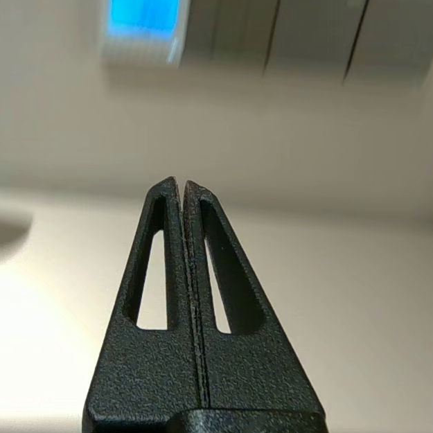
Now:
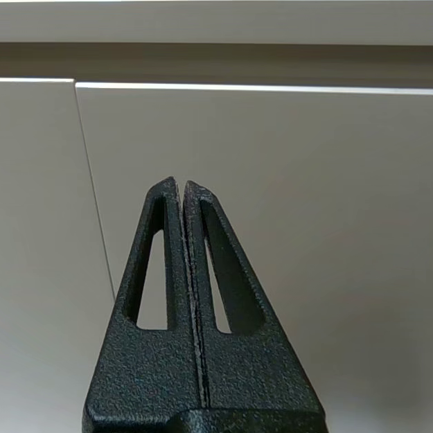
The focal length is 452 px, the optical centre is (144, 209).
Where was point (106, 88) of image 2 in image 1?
out of view
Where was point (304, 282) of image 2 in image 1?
out of view
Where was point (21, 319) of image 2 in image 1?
out of view
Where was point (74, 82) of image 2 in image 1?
out of view
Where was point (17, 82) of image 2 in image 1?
out of view
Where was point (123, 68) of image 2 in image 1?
out of view
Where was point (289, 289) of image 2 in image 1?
out of view
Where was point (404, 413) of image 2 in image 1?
out of view
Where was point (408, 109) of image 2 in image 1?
out of view
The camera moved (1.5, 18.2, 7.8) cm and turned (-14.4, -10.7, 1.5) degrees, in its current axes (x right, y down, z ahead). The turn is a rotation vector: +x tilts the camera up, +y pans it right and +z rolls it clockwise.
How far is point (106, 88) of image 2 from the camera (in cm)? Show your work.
Match in image 1: out of view, so can't triangulate
Depth by eye ~ 28.7 cm
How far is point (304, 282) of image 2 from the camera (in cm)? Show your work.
Match in image 1: out of view, so can't triangulate
Depth by eye ~ 39.6 cm
